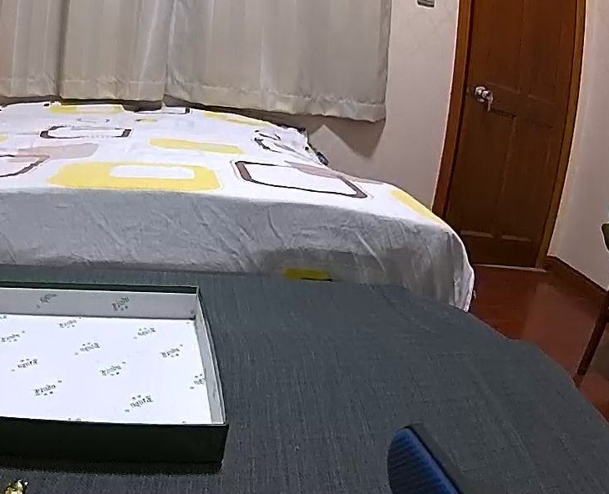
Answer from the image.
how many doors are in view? just one
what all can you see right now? A shallow dark box with a white printed inside, a dark cloth-covered surface, a blue ridged object, a small gold item, a bed with a patterned cover, pale curtains and a wooden door.
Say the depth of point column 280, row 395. 41.0cm
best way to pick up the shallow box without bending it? Grip one of its upright side walls gently, since the thin rim could bend if squeezed hard.
